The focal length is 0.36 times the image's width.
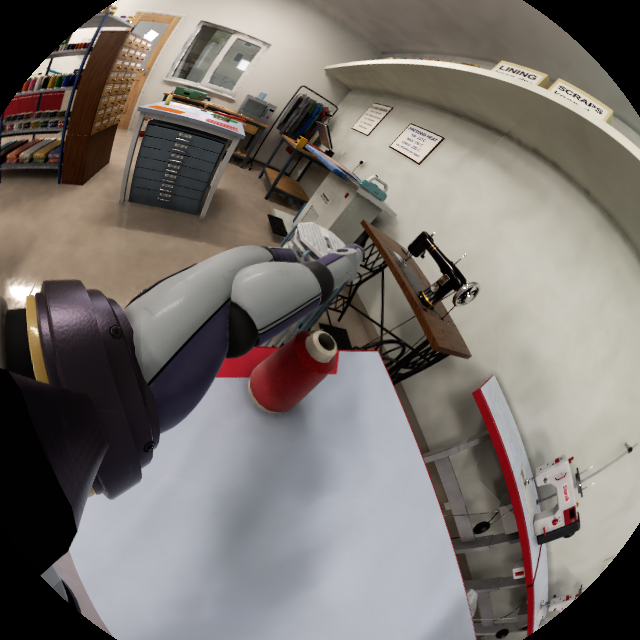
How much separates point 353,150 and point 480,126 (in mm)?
1598

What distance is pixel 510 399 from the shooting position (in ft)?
3.239

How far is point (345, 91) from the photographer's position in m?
2.420

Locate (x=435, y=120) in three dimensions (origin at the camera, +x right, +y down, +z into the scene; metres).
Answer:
(1.116, -1.928, 1.402)

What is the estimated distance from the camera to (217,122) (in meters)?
1.062

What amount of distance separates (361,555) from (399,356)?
1042mm

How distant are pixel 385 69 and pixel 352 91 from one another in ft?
5.652

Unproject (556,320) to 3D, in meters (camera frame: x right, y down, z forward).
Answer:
(1.364, 0.003, 0.809)

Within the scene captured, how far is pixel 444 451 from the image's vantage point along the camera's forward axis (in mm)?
993

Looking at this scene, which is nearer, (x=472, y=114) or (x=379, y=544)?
(x=379, y=544)

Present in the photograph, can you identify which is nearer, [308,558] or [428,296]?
[308,558]

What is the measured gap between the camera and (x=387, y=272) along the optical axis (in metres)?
1.837

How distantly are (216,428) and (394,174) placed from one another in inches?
92.69

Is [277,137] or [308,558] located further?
[277,137]

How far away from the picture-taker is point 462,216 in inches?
51.95

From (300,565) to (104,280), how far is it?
1.382 meters

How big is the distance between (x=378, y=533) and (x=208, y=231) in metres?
1.889

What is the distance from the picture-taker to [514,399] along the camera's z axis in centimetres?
96.6

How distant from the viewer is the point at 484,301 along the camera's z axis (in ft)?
3.939

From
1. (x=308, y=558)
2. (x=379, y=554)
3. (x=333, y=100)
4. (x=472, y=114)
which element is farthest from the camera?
(x=333, y=100)

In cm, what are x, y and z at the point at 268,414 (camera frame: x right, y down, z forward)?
(-5.9, 10.9, 24.3)

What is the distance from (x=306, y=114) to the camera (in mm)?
2352

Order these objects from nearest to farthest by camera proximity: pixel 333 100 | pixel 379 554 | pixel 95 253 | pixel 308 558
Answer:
1. pixel 308 558
2. pixel 379 554
3. pixel 95 253
4. pixel 333 100
